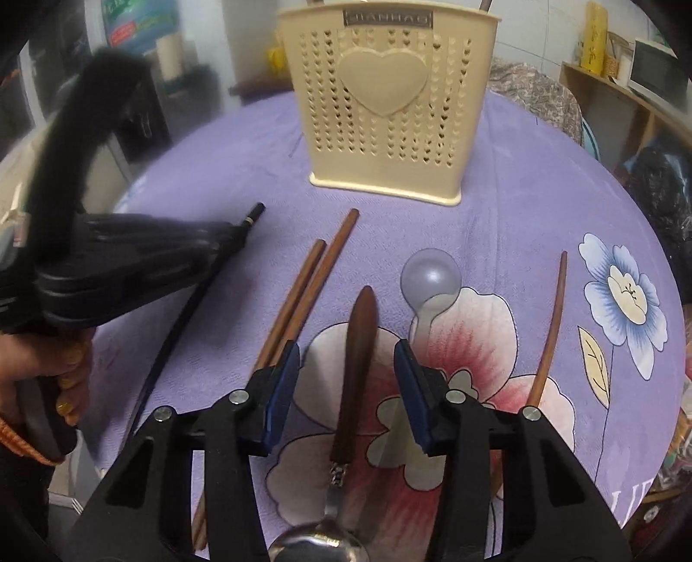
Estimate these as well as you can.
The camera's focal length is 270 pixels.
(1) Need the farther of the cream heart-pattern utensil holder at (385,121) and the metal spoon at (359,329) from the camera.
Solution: The cream heart-pattern utensil holder
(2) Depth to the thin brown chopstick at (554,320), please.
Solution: 13.3 cm
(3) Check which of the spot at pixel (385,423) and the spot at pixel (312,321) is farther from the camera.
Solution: The spot at pixel (312,321)
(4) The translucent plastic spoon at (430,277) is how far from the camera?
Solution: 14.5 cm
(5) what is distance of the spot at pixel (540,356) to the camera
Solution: 12.2 cm
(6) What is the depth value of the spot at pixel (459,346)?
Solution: 13.2 cm
